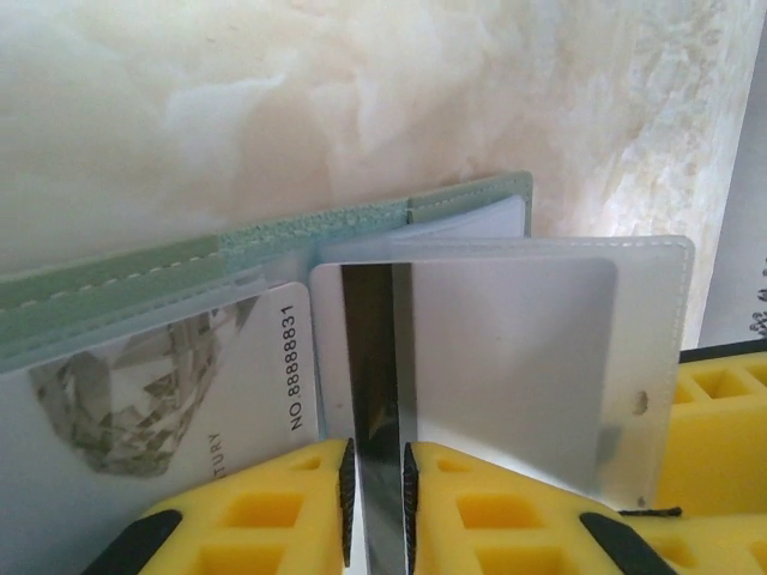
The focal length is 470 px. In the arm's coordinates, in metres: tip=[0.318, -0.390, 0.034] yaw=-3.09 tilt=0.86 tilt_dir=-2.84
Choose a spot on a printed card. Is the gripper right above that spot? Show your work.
Printed card: at (180, 383)
Spot straight below the gripper: (374, 460)
Gap right in the image ~ -0.033 m
Gap up in the image ~ 0.026 m
Image right, in the arm's axes = (cos(yaw), sin(yaw)) = (cos(-3.09), sin(-3.09)) = (-0.999, -0.052)
Image up, in the arm's axes = (-sin(yaw), cos(yaw)) = (0.052, -0.999)
Move = gap right * image right + gap up * image up = -0.033 * (-0.999, -0.052) + 0.026 * (0.052, -0.999) = (0.034, -0.024) m
Goal = tip + move = (0.318, -0.390) + (0.034, -0.024) = (0.352, -0.414) m
Length of the move = sqrt(0.034**2 + (-0.024)**2) = 0.042 m
Lined up (within 0.02 m)? 0.042 >= 0.02, so no
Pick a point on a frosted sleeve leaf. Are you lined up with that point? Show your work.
Frosted sleeve leaf: at (503, 359)
Spot straight below the gripper: (374, 460)
Gap right in the image ~ 0.017 m
Gap up in the image ~ 0.022 m
Image right, in the arm's axes = (cos(yaw), sin(yaw)) = (cos(-3.09), sin(-3.09)) = (-0.999, -0.052)
Image up, in the arm's axes = (-sin(yaw), cos(yaw)) = (0.052, -0.999)
Move = gap right * image right + gap up * image up = 0.017 * (-0.999, -0.052) + 0.022 * (0.052, -0.999) = (-0.016, -0.023) m
Goal = tip + move = (0.318, -0.390) + (-0.016, -0.023) = (0.302, -0.413) m
Length of the move = sqrt((-0.016)**2 + (-0.023)**2) = 0.028 m
Lined up (within 0.02 m)? 0.028 >= 0.02, so no
